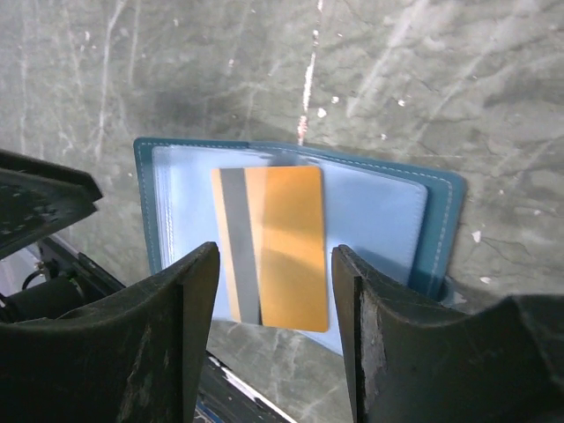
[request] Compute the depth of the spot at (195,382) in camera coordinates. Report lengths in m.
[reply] Roughly 0.111 m.
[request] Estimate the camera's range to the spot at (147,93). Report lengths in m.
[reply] Roughly 0.225 m.
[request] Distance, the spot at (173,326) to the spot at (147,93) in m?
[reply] Roughly 0.181 m.
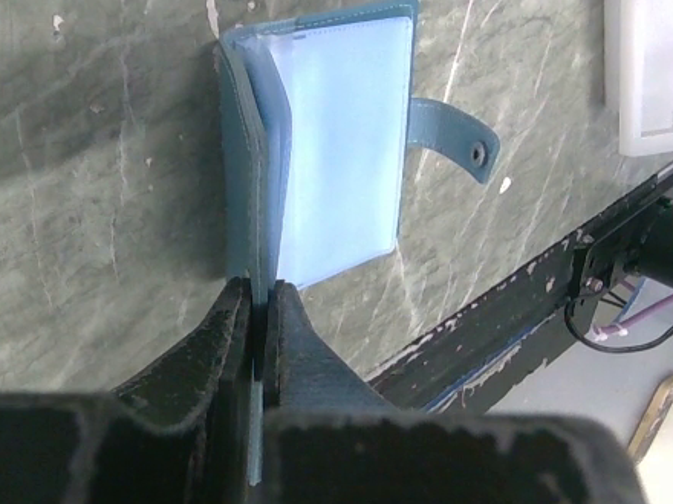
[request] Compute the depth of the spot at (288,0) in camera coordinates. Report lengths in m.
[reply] Roughly 0.199 m.
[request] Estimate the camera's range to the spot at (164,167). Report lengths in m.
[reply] Roughly 0.193 m.
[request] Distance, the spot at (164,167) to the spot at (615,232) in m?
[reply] Roughly 0.373 m.
